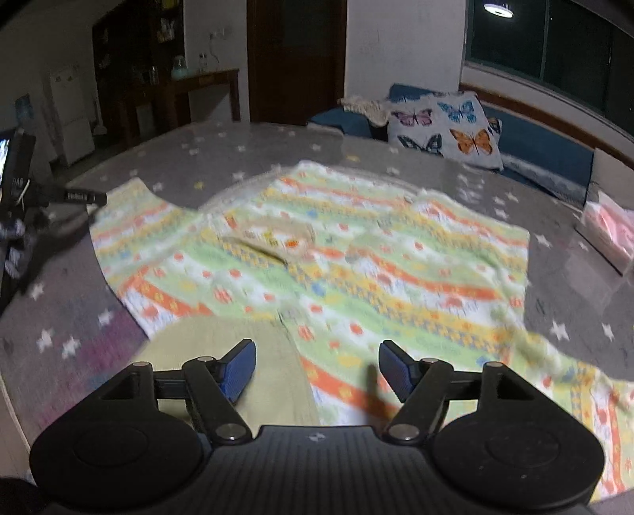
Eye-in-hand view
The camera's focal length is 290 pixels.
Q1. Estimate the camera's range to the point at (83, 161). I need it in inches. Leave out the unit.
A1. 108.2

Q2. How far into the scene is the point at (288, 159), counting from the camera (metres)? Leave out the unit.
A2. 0.448

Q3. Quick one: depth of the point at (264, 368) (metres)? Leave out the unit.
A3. 0.165

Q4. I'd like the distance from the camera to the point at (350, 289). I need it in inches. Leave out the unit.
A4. 9.0

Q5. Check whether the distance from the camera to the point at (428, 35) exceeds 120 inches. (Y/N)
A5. N

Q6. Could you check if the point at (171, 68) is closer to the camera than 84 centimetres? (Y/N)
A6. N

